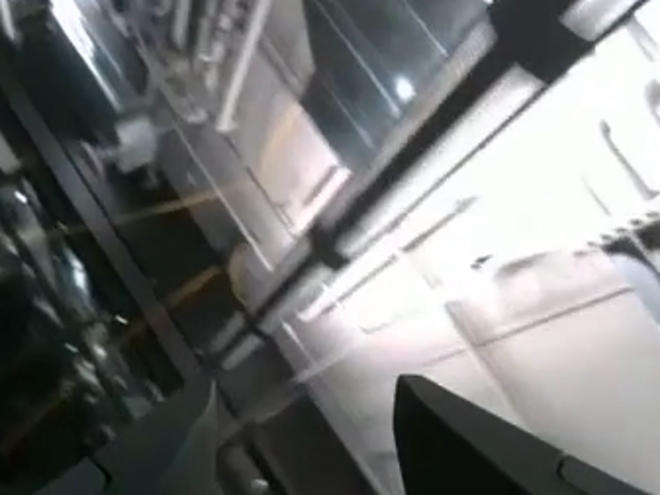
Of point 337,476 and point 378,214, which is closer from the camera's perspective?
point 378,214

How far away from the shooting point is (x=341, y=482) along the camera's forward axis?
5.058 m

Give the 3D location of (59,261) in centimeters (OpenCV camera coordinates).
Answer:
(-201.7, 9.7, 453.1)

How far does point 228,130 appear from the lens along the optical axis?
4043 millimetres

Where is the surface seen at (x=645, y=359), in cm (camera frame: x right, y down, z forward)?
(121.6, 43.9, 259.4)

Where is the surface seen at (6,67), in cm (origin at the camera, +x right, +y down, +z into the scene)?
(-258.7, -144.8, 488.7)

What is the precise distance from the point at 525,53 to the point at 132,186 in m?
4.109

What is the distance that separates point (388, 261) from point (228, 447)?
206.7 centimetres

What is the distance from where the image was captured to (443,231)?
327.0cm

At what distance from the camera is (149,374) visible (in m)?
4.522

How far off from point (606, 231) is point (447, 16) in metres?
0.726

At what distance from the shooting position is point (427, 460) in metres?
0.090

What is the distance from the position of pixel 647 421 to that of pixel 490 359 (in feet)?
2.728

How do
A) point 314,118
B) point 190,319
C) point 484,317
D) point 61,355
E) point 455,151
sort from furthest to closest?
point 190,319
point 61,355
point 484,317
point 314,118
point 455,151

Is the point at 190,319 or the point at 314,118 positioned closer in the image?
the point at 314,118

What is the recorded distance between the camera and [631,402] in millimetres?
2729

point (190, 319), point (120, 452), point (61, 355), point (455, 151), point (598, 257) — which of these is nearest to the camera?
point (120, 452)

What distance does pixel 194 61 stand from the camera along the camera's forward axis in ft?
12.790

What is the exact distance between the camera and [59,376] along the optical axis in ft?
13.870

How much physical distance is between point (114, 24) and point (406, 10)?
3.140 metres

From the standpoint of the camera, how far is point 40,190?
4659 mm

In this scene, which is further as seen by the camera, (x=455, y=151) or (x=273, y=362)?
(x=273, y=362)

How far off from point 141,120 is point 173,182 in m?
0.544
